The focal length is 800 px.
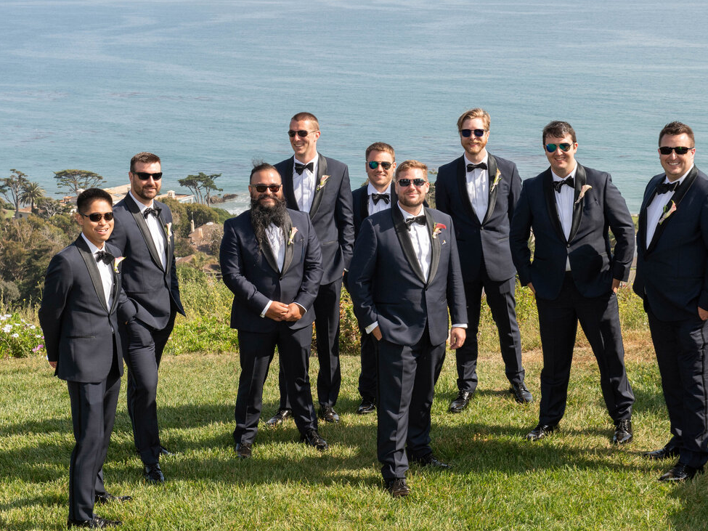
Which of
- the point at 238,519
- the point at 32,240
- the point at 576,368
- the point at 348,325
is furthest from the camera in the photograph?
the point at 32,240

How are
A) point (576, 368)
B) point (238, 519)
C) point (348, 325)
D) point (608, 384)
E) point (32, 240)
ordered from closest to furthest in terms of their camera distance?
point (238, 519)
point (608, 384)
point (576, 368)
point (348, 325)
point (32, 240)

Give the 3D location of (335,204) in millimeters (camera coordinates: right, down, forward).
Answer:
(-173, -584, 7704)

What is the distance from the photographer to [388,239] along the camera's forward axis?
602 centimetres

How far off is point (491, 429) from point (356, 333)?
4894 millimetres

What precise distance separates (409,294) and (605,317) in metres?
1.86

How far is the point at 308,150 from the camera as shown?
749 cm

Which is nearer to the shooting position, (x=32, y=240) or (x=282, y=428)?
(x=282, y=428)

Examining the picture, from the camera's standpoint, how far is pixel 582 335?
11.3 m

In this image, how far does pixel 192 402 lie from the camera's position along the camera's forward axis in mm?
8956

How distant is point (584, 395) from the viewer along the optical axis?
8.27 meters

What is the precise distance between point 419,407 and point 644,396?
3111 mm

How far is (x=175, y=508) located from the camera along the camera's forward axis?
19.4 feet

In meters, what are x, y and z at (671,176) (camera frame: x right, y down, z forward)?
(2.43, -0.69, 6.10)

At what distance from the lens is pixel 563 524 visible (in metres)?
5.50

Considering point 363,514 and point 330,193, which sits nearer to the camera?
point 363,514

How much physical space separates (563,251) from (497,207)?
1.13 metres

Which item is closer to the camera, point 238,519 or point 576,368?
point 238,519

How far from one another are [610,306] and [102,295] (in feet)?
13.4

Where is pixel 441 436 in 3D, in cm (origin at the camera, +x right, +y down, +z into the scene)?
(78, 154, 720)

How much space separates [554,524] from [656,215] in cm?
249

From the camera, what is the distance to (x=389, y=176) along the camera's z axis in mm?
7498

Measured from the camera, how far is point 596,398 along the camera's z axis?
322 inches
